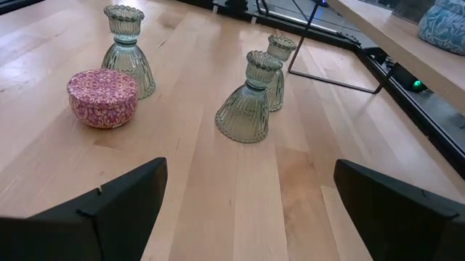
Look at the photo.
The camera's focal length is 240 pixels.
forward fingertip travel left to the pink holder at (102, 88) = 13cm
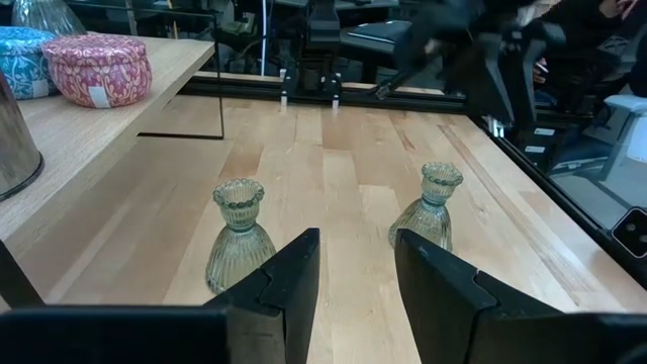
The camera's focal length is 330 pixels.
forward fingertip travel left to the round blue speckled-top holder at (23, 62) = 14cm
